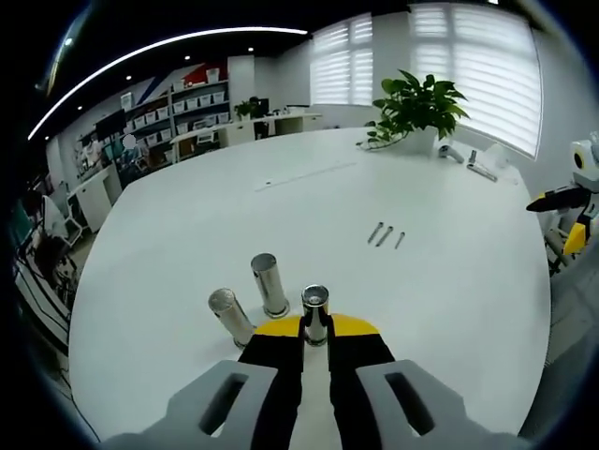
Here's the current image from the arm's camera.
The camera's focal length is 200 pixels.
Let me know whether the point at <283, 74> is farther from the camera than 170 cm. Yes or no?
Yes
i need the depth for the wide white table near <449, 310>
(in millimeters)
Approximately 162 mm.
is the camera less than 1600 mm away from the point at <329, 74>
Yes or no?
No
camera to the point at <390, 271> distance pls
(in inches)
8.5 in or so.
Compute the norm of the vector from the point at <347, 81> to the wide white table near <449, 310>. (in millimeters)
approx 3690 mm
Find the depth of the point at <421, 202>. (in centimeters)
35.0 cm from the camera.
